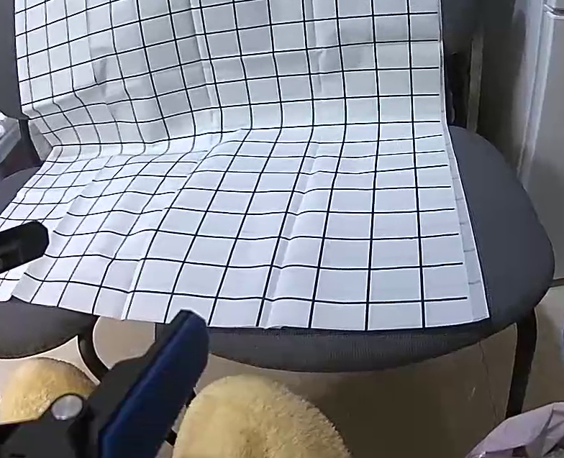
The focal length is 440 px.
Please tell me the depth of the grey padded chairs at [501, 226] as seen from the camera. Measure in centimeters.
~40.0 cm.

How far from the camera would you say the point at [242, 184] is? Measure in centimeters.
~53.8 cm.

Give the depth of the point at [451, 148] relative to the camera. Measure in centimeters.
~51.7 cm.

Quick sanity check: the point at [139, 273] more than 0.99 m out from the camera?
No.

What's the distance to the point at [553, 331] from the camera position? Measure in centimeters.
~77.1 cm.

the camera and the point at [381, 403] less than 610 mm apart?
No.

